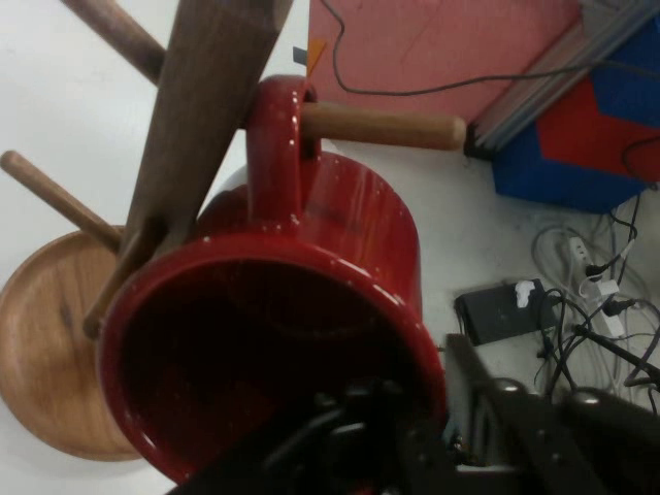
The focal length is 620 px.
the spot at pixel <425, 122> depth (from camera) - 0.16 m
the spot at pixel <198, 180> distance from viewpoint - 0.20 m
the spot at pixel <436, 52> vs the spot at pixel <603, 203> farther - The spot at pixel <603, 203>
range to the spot at pixel <543, 282> - 1.33 m
estimated depth of the spot at pixel <595, 178> - 1.34 m
depth at the spot at pixel <468, 233> - 1.31 m
